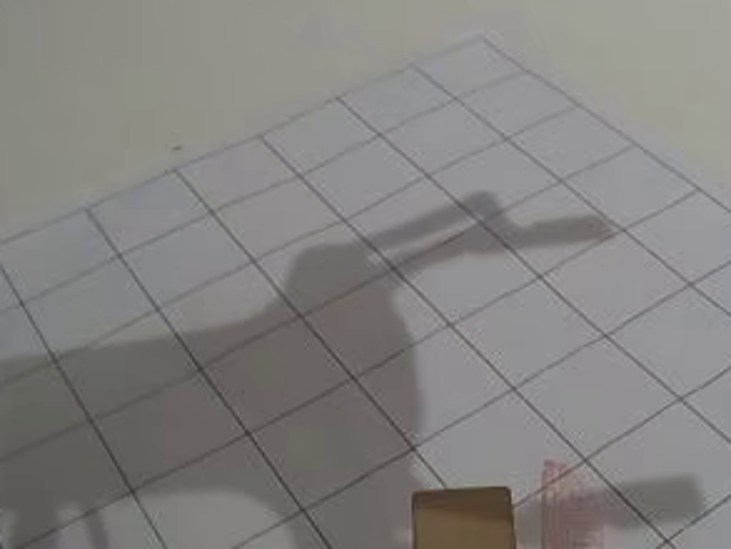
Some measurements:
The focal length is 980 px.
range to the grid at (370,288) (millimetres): 256
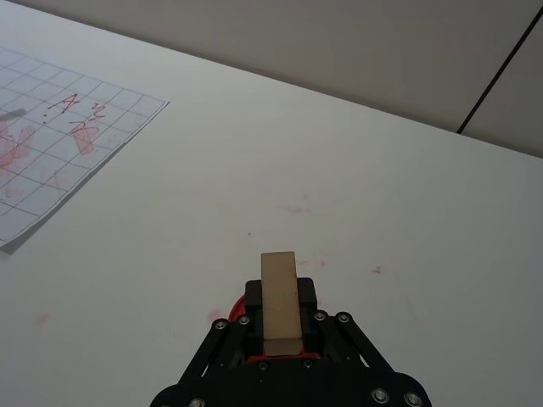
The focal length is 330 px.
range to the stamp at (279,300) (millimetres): 153
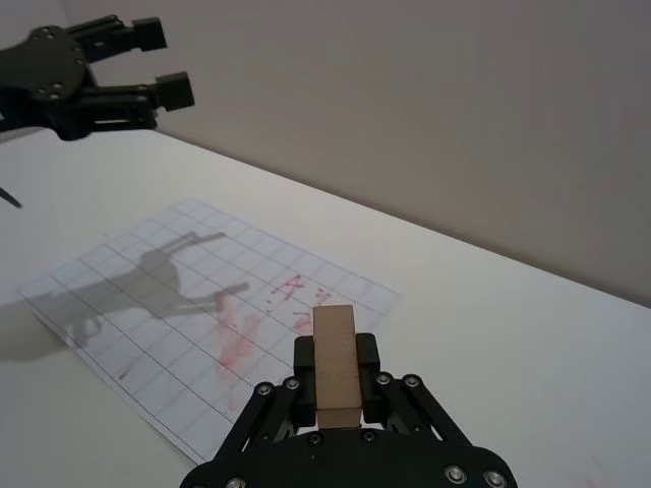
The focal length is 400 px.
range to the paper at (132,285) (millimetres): 371
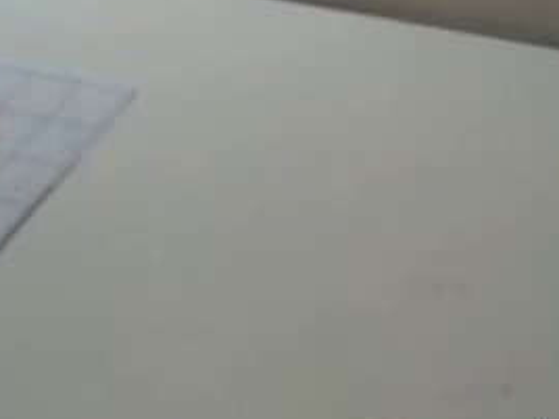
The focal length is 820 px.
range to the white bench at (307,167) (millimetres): 363
